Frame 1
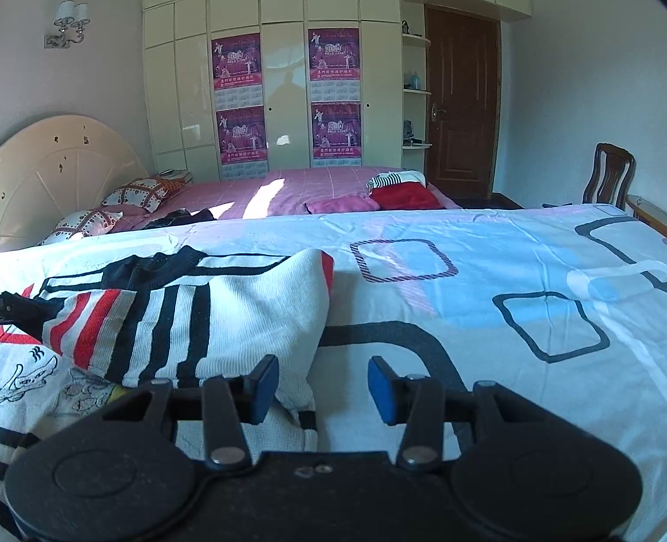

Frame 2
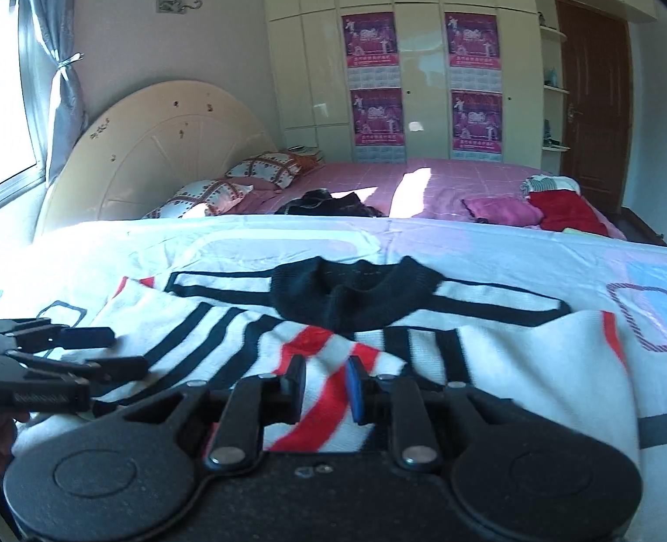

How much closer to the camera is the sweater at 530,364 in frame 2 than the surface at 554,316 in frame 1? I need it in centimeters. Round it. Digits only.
10
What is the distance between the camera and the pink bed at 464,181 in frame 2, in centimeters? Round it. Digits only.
134
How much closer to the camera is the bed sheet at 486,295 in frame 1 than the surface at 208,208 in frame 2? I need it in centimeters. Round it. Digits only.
83
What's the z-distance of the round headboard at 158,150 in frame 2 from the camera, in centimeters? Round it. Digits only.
126
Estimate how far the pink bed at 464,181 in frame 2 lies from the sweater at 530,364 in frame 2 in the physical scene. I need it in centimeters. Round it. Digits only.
134
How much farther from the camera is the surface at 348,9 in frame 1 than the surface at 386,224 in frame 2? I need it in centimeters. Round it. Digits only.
147
